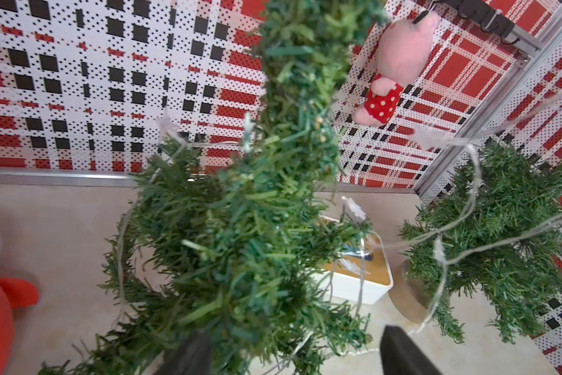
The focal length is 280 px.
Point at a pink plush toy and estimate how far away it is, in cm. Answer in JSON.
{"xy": [406, 39], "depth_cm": 45.4}
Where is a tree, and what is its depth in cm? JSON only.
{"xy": [518, 275], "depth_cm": 39.2}
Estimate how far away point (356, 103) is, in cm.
64.1
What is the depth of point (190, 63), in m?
0.453
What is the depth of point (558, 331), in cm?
64.6
